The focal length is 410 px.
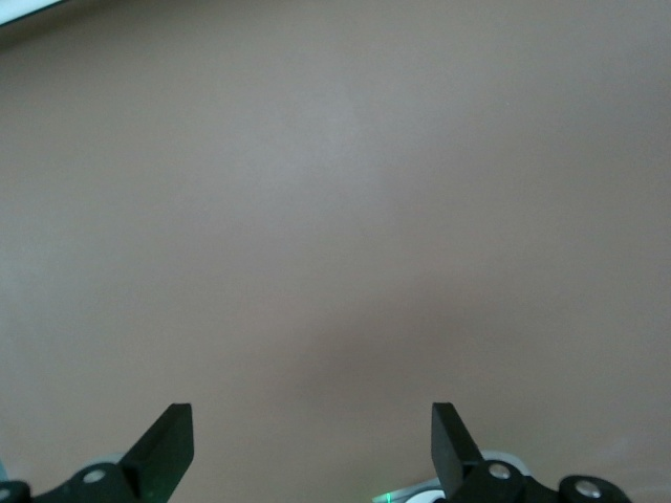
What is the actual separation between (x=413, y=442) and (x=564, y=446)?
0.733ft

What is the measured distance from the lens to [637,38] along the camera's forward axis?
0.516m

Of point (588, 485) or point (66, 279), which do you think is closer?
point (588, 485)

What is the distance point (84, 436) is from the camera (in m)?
0.626

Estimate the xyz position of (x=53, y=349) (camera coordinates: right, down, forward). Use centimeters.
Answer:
(-43.5, 14.3, 61.5)

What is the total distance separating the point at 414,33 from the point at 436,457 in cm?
53.9

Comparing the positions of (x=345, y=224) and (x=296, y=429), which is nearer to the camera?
(x=345, y=224)

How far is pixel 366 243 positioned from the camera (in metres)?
0.575

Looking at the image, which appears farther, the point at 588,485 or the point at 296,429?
the point at 296,429

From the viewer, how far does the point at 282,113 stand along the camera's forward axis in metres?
0.557

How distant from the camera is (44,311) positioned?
60.9cm

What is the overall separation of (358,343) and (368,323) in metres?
0.034

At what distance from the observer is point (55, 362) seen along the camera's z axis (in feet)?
2.026

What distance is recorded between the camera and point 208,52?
556 mm

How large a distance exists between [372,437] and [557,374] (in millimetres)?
287

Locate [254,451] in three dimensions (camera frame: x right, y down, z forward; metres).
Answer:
(-0.130, 0.301, 0.623)

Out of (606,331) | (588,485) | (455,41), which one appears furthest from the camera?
(606,331)

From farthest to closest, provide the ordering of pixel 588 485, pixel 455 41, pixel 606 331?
pixel 606 331 → pixel 455 41 → pixel 588 485

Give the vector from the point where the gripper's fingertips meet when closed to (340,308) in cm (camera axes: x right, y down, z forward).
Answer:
(1.2, 1.4, 42.6)

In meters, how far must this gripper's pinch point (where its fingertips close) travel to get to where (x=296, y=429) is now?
0.499

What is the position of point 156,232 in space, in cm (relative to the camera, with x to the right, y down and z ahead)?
(-26.3, -3.5, 58.6)

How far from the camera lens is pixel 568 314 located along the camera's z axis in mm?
574

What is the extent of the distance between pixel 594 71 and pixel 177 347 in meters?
0.691

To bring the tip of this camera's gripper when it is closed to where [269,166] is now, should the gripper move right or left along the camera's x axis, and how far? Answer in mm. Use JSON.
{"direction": "left", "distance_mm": 86}

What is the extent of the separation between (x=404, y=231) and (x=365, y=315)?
135 millimetres

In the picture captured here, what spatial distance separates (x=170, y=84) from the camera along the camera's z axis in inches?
22.20

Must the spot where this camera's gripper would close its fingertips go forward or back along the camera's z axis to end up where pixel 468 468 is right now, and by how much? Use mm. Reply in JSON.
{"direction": "back", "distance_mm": 53}
